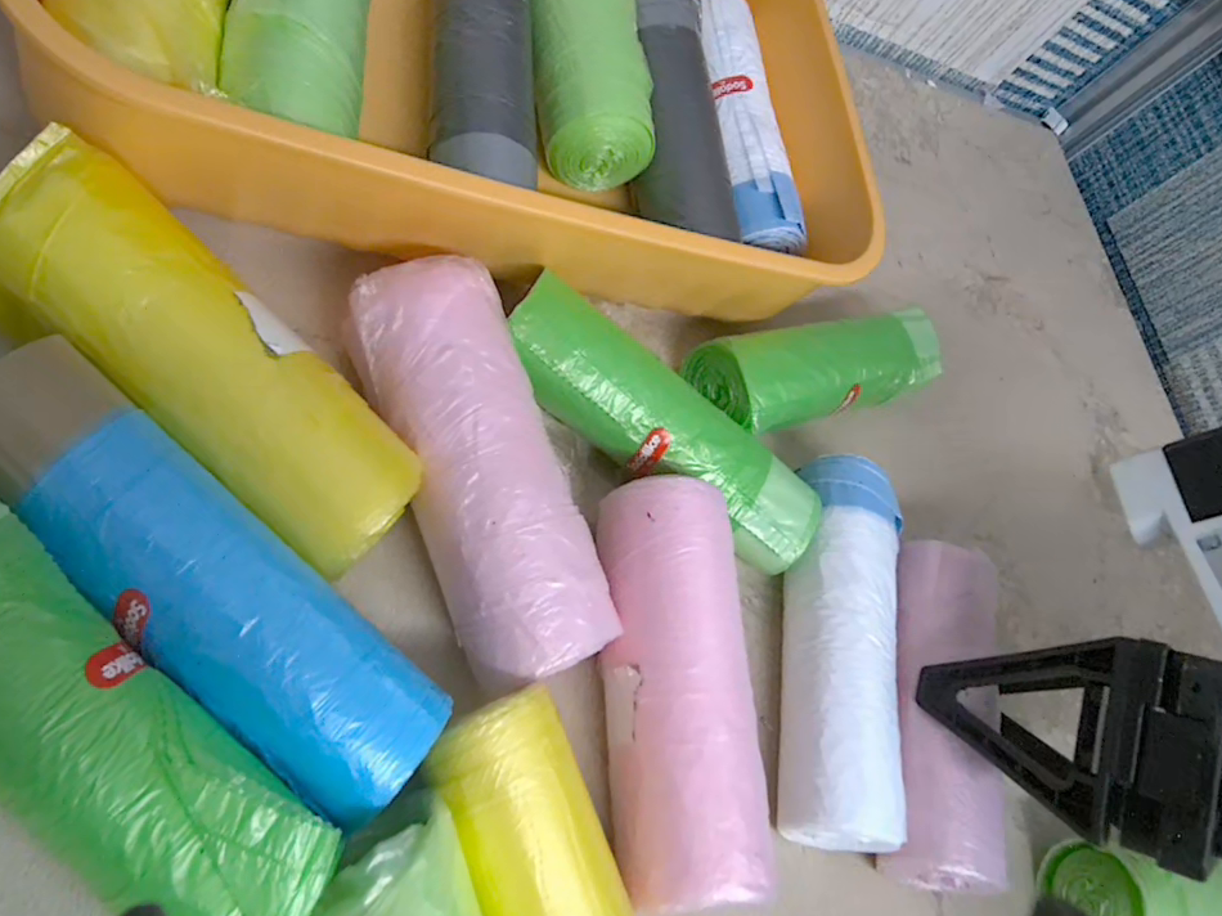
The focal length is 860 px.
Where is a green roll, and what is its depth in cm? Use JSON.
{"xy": [606, 386], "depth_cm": 31.9}
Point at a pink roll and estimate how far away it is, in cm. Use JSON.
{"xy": [691, 831], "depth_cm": 26.4}
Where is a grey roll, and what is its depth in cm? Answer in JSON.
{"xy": [485, 139], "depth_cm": 32.4}
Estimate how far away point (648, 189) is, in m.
0.390
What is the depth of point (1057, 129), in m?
0.742
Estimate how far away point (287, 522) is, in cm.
24.6
